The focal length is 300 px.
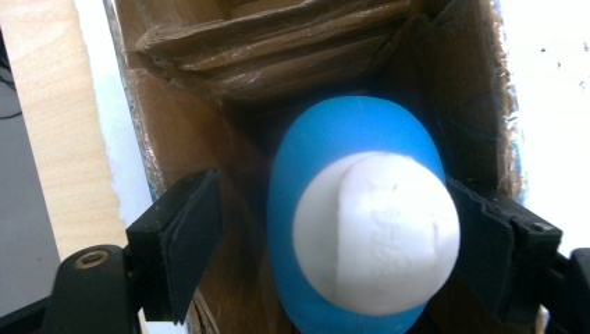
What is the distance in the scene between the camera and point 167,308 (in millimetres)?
65

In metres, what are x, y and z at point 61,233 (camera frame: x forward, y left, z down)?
(0.291, 0.227, 0.064)

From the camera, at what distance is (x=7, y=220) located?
3.370ft

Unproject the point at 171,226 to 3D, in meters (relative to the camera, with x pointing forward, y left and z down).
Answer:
(0.065, 0.027, 0.013)

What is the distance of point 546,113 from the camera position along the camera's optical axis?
23.7cm

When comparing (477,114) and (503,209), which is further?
(477,114)

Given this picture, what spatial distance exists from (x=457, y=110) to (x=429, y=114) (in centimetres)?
2.1

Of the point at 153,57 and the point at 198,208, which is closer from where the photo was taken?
the point at 198,208

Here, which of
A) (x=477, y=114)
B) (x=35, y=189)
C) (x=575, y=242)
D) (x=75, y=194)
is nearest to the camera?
(x=477, y=114)

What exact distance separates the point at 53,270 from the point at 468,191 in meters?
1.326

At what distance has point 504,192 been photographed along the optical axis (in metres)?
0.077

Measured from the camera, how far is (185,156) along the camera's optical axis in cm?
9.8

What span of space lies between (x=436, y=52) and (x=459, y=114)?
24mm

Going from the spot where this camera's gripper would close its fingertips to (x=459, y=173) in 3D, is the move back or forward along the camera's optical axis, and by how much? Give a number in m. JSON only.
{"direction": "back", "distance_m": 0.017}

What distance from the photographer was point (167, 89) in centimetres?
10.5

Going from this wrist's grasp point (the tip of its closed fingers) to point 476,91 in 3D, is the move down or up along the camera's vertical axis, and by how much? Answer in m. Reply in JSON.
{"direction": "up", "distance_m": 0.030}

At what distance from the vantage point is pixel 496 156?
0.085 metres

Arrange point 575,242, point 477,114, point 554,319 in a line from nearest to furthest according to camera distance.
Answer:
point 554,319
point 477,114
point 575,242

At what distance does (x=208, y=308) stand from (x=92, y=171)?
257 millimetres

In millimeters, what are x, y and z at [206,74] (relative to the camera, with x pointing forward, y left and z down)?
(131, 38, -40)

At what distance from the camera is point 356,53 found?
5.67 inches

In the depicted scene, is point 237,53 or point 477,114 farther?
point 237,53

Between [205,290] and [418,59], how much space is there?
0.372ft

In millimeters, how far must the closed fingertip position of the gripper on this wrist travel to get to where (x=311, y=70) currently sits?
70

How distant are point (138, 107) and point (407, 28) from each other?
0.342 ft

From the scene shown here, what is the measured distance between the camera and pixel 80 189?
285mm

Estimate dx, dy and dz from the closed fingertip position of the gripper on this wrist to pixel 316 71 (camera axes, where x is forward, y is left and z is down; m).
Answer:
(0.043, -0.001, -0.057)
